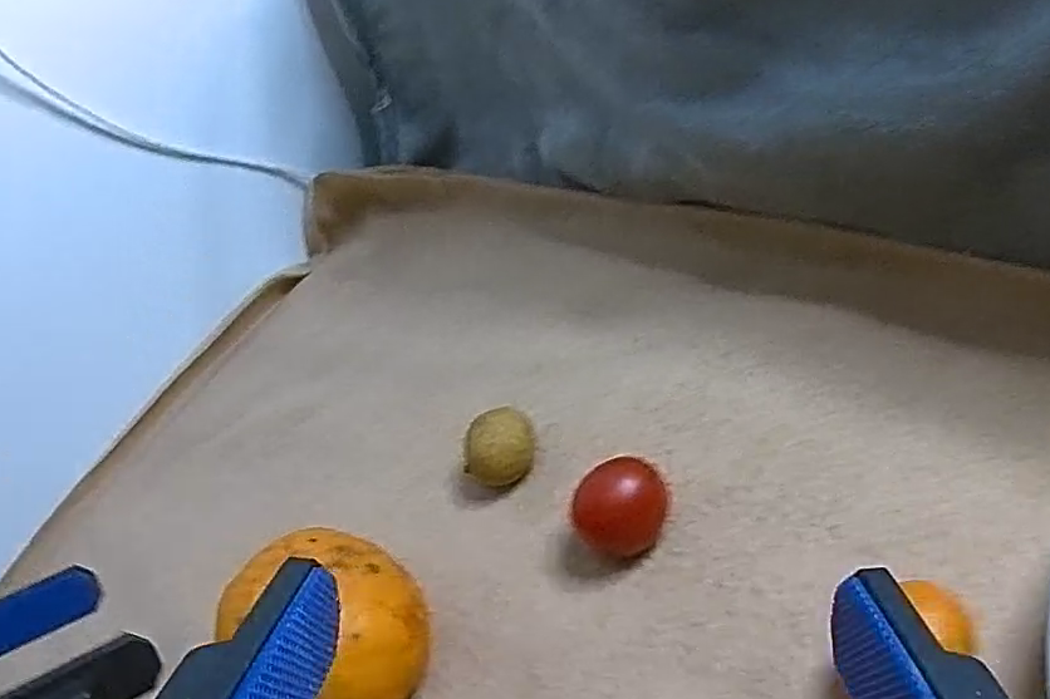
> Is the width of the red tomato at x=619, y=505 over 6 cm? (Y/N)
N
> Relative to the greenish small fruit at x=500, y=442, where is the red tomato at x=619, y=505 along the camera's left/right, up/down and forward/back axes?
Right 4.1 cm, then down 1.6 cm, then back 4.0 cm
